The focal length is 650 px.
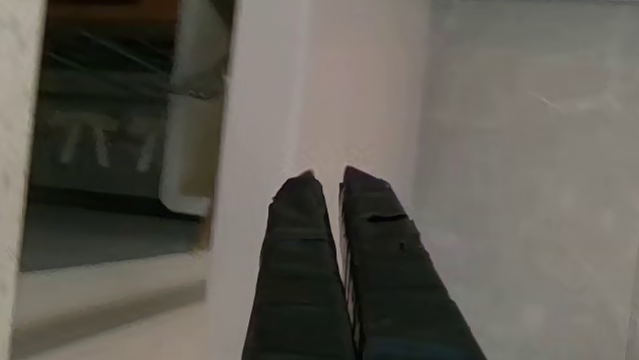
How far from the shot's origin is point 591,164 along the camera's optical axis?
2.824 feet

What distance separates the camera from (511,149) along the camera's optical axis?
2.880ft

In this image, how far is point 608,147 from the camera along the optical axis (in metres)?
0.86

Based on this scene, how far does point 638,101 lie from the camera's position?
85.3 centimetres

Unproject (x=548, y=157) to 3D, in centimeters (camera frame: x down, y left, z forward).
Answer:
(-2.7, -29.3, 87.0)

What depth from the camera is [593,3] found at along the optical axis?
34.02 inches

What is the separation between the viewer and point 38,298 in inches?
8.83

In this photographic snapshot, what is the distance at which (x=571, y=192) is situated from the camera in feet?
2.83

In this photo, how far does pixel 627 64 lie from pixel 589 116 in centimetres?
7.7

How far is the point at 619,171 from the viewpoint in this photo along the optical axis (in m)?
0.85

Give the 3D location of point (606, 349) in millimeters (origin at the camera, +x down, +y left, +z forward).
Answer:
(218, -366, 849)

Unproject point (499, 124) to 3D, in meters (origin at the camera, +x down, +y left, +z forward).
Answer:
(-0.071, -0.232, 0.881)

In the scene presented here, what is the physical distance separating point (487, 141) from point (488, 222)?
10.6 cm

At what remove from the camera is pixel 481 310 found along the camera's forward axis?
2.879ft
